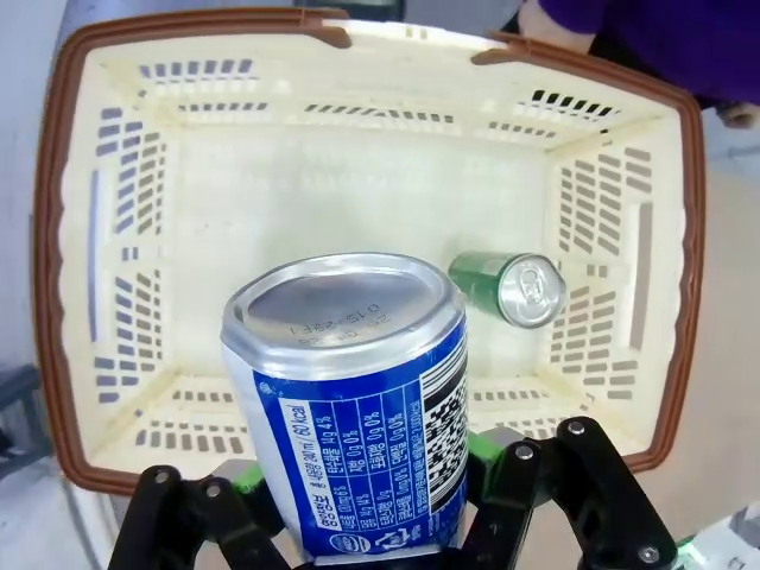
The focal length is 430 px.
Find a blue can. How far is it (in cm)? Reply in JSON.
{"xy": [352, 404], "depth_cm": 8.3}
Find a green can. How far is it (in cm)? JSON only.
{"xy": [512, 285], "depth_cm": 27.8}
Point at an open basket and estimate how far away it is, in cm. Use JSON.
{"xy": [52, 236], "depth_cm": 17.0}
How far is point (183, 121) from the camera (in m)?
0.338
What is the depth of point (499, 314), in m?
0.287
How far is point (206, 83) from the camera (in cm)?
24.8
